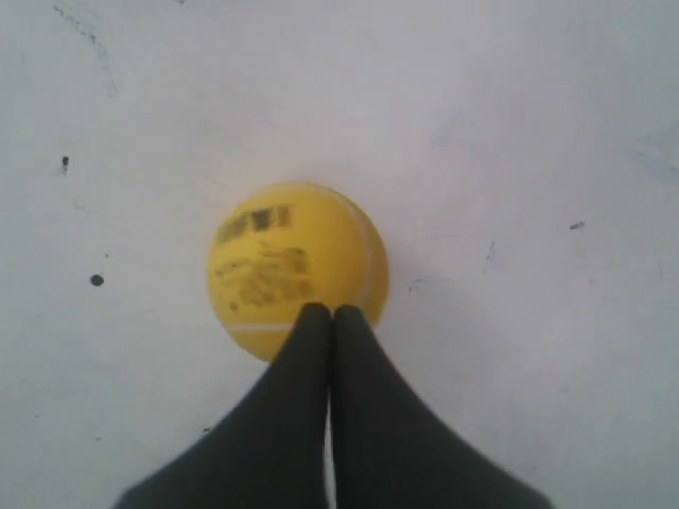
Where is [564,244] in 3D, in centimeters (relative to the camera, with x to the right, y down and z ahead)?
(10.0, 0.5, 23.2)

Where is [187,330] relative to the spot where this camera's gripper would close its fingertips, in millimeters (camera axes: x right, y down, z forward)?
(-56, 5, 77)

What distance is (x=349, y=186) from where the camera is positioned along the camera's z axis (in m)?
0.203

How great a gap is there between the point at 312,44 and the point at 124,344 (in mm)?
129

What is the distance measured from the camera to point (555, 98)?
218 millimetres

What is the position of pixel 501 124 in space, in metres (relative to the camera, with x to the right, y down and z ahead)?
(0.066, -0.044, 0.214)

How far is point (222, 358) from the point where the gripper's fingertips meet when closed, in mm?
95

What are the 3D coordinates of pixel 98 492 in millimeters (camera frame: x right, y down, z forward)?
(-91, 99, 201)

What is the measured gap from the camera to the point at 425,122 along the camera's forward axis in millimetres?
206

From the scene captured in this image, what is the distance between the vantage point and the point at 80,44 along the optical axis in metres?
0.172

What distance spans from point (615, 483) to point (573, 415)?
0.166 ft

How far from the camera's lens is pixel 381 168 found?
205mm

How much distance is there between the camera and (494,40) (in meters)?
0.207

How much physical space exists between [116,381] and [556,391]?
0.628 ft

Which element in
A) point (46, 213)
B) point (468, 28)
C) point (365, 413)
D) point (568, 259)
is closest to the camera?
point (365, 413)

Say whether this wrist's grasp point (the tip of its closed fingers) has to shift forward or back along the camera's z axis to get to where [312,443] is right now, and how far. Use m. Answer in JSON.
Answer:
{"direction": "back", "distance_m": 0.046}

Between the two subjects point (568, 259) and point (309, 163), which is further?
point (568, 259)

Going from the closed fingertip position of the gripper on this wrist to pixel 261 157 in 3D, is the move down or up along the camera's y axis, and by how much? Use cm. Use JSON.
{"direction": "up", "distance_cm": 6.0}

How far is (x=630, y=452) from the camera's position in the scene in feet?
0.864

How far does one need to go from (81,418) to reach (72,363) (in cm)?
2.2

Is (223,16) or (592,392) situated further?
(592,392)

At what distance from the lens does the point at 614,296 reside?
0.798 feet

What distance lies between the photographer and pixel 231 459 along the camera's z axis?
0.224ft

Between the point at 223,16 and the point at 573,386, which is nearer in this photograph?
the point at 223,16

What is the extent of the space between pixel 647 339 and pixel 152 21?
0.255 metres

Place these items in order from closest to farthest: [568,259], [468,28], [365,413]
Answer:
[365,413]
[468,28]
[568,259]

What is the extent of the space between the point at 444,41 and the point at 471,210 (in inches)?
2.66
